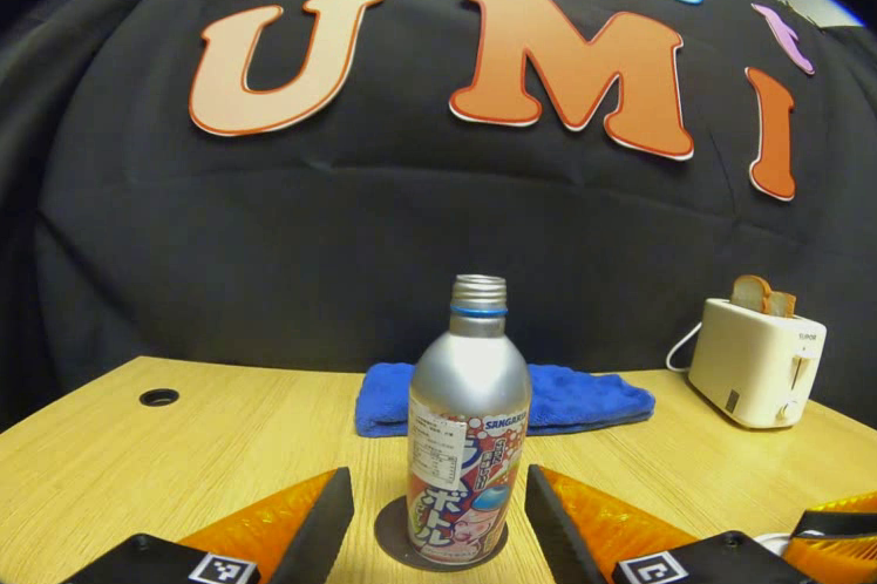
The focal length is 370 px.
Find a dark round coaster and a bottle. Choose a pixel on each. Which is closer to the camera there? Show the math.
Dark round coaster: at (392, 535), depth ≈ 20.7 cm
Bottle: at (470, 379), depth ≈ 15.5 cm
Depths: 15.5 < 20.7
Closer: bottle
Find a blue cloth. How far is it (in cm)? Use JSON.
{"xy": [579, 402], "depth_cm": 38.5}
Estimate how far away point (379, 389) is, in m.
0.41
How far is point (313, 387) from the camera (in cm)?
46.0
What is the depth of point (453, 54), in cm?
36.8
